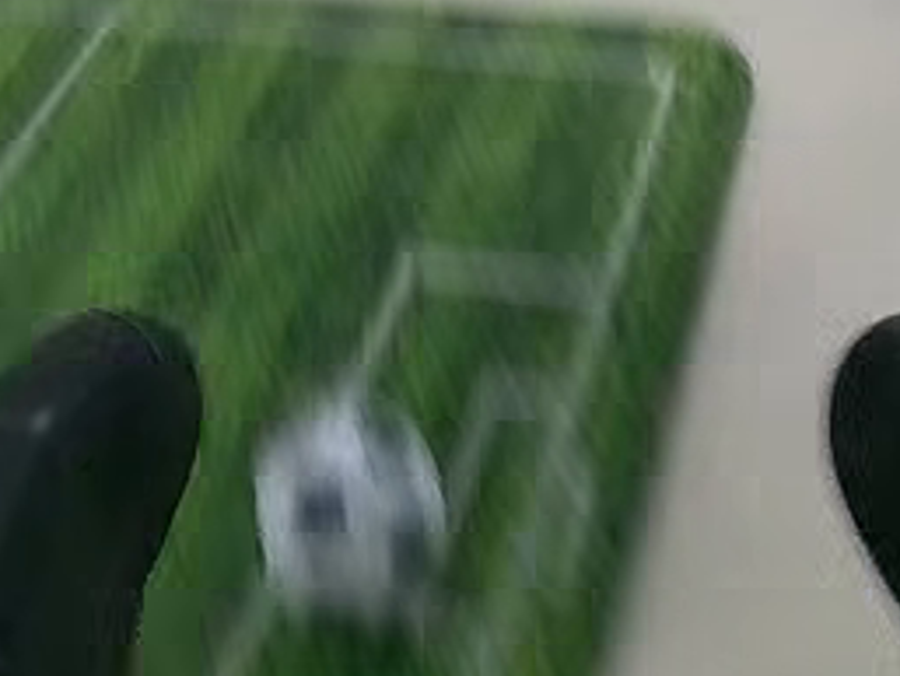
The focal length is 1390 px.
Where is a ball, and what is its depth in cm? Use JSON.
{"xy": [348, 502], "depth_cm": 16.8}
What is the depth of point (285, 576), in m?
0.171
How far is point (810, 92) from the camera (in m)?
0.219
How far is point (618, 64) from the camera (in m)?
0.231
